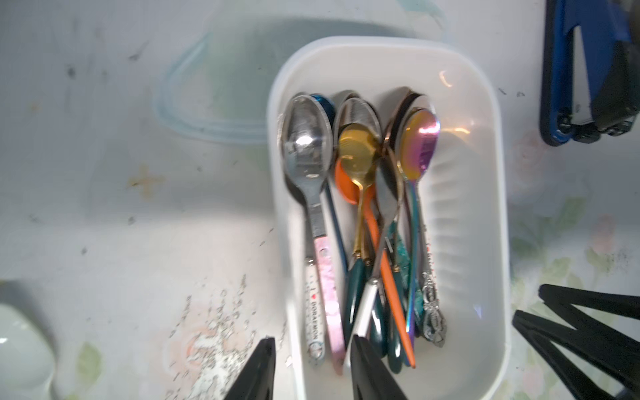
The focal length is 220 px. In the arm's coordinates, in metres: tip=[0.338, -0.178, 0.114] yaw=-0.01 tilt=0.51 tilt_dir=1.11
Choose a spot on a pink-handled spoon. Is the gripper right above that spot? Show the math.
Pink-handled spoon: pixel (313, 194)
Spot straight below the gripper: (286, 271)
Gap right in the picture ≈ 0.019 m
Gap up in the picture ≈ 0.062 m
Picture right, in the arm's axes = (cos(yaw), sin(yaw)) = (cos(-0.01), sin(-0.01)) = (1.000, -0.010)
Picture up, in the arm's axes = (-sin(yaw), cos(yaw)) = (0.010, 1.000)
Move = gap right × picture right + gap up × picture up = 0.019 × (1.000, -0.010) + 0.062 × (0.010, 1.000) = (0.020, 0.062) m
New position = tip + move = (0.338, -0.178) + (0.020, 0.062) = (0.358, -0.116) m
Length of the move = √(0.020² + 0.062²) = 0.065 m
Lined up (within 0.02 m)? 0.065 ≥ 0.02, so no
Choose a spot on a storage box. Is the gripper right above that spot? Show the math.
Storage box: pixel (381, 44)
Spot straight below the gripper: (286, 271)
Gap right in the picture ≈ 0.053 m
Gap up in the picture ≈ 0.148 m
Picture right, in the arm's axes = (cos(yaw), sin(yaw)) = (cos(-0.01), sin(-0.01)) = (1.000, -0.010)
Picture up, in the arm's axes = (-sin(yaw), cos(yaw)) = (0.010, 1.000)
Move = gap right × picture right + gap up × picture up = 0.053 × (1.000, -0.010) + 0.148 × (0.010, 1.000) = (0.054, 0.147) m
New position = tip + move = (0.338, -0.178) + (0.054, 0.147) = (0.392, -0.031) m
Length of the move = √(0.054² + 0.147²) = 0.157 m
Lined up (within 0.02 m)? 0.157 ≥ 0.02, so no
